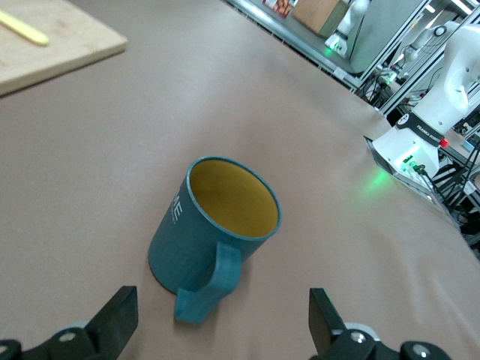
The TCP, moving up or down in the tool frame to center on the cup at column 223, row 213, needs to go three centimetres up.
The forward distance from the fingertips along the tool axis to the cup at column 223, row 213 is ten centimetres.
